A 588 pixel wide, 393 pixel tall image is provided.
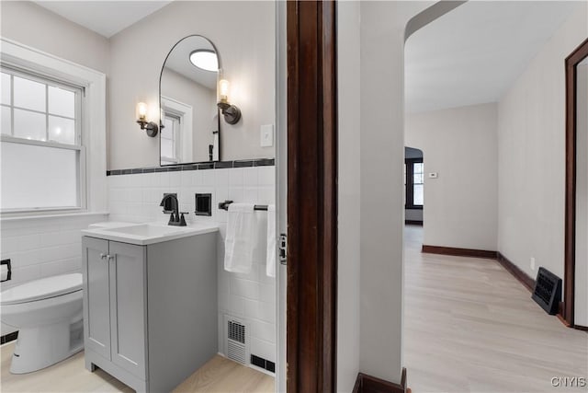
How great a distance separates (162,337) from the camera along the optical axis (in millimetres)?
1431

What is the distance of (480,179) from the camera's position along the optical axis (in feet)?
14.1

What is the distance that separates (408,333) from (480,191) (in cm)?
331

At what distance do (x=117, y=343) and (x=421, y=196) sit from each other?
356 inches

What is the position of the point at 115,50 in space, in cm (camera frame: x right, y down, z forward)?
(-162, -133, 246)

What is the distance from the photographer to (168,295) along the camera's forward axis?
57.9 inches

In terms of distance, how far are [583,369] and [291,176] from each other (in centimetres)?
220

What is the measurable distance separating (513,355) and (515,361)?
0.21 ft

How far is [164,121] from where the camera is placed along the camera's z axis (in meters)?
2.10

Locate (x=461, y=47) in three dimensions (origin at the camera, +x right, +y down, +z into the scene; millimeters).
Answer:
(1647, -1462, 2660)

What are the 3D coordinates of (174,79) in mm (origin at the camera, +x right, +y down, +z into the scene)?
(-906, -882, 2047)

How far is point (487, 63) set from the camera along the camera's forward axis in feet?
9.90

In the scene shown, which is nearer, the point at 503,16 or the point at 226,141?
the point at 226,141

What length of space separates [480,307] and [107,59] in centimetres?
411

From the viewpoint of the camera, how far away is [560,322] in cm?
218

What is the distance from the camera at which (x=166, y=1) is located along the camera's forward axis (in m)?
2.09

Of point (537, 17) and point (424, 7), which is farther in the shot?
point (537, 17)

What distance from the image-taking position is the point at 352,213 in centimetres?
114

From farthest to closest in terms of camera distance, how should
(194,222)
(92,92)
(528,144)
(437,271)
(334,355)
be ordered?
(437,271) → (528,144) → (92,92) → (194,222) → (334,355)

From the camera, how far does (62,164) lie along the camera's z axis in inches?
90.9

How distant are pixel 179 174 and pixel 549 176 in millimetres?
3264

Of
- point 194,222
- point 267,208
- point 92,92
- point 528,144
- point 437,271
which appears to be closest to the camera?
point 267,208
